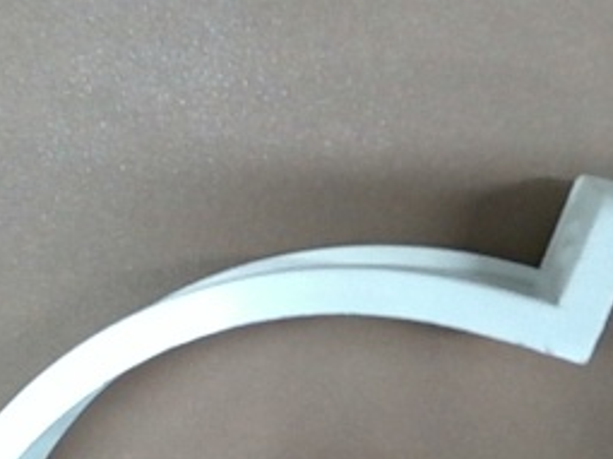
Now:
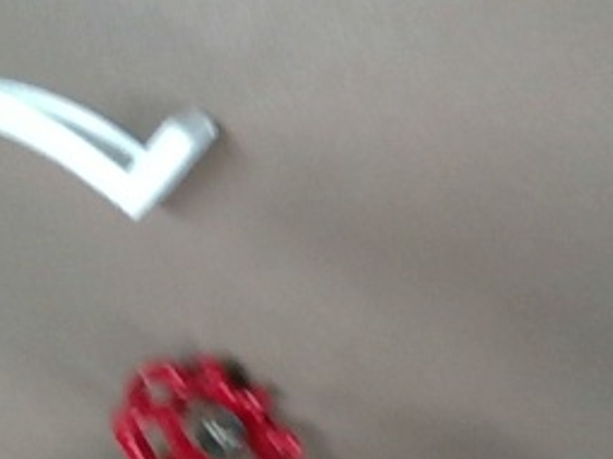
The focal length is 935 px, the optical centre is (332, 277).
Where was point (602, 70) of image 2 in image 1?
out of view
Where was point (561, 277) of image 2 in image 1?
out of view
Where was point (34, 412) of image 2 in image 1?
out of view
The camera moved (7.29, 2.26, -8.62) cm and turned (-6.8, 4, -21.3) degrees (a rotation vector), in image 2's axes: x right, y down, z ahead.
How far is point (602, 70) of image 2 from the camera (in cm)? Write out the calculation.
In image 1: out of view, so can't triangulate
Depth by eye: about 23.9 cm
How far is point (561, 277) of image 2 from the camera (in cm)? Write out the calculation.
In image 1: out of view, so can't triangulate
Depth by eye: about 25.0 cm
